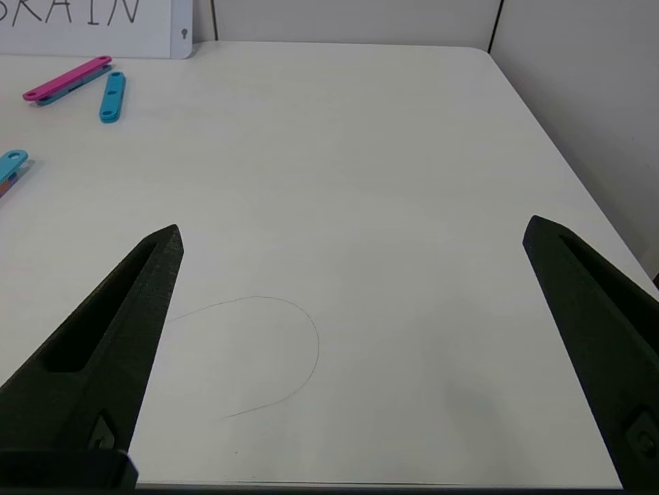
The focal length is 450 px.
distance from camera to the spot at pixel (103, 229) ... 33.1 cm
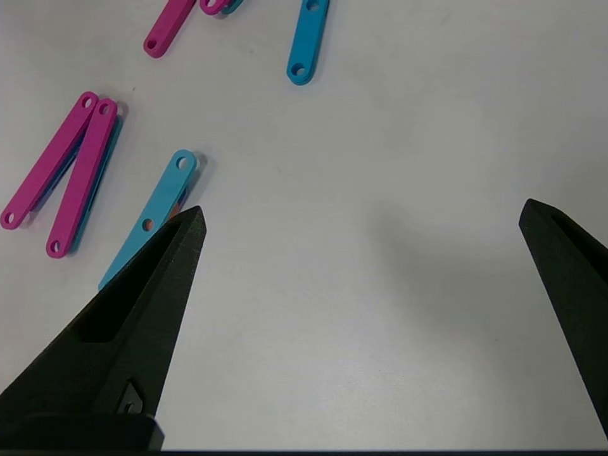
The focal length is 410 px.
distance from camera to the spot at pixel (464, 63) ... 25.6 cm
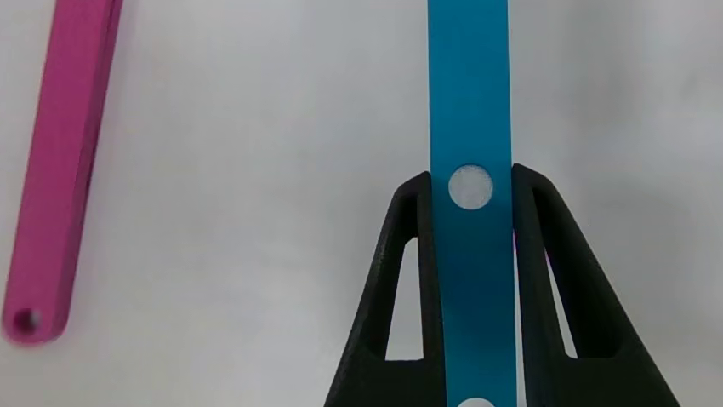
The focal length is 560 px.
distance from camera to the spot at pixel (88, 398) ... 19.2 cm
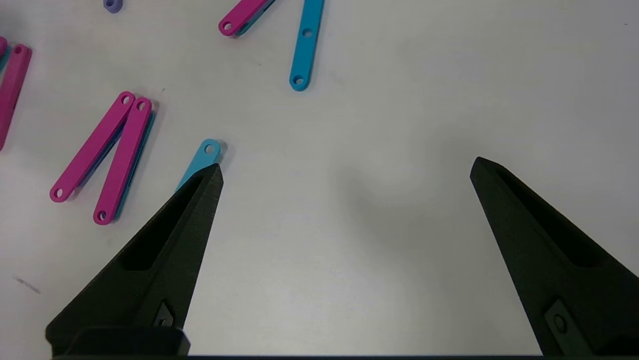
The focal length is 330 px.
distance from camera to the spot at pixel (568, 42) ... 27.8 cm
